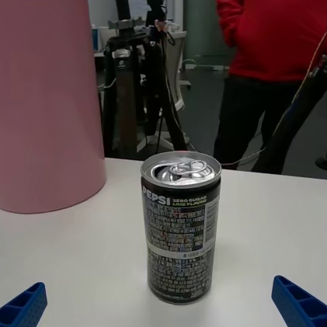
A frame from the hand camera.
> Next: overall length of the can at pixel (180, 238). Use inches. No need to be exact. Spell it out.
four inches
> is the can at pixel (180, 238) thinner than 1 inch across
no
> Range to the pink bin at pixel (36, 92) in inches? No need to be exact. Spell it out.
eleven inches
